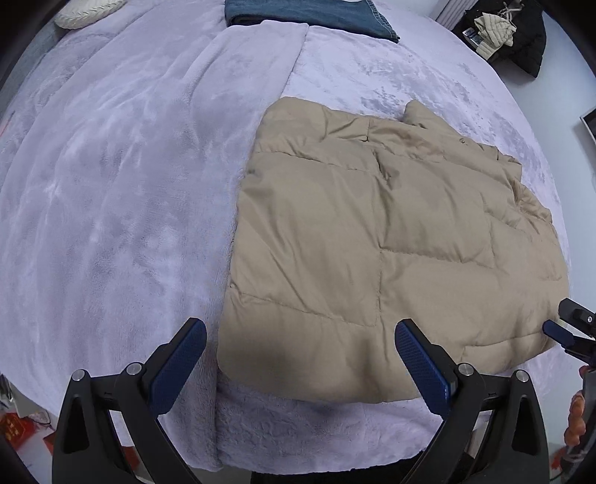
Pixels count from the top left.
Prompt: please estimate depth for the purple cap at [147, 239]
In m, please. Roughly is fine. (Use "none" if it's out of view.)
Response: none

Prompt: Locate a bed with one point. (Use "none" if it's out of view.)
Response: [112, 186]

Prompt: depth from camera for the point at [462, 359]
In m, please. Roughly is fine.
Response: Around 0.17 m.

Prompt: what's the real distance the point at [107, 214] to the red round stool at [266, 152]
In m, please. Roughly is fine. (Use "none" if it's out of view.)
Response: none

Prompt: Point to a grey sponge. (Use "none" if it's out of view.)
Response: none

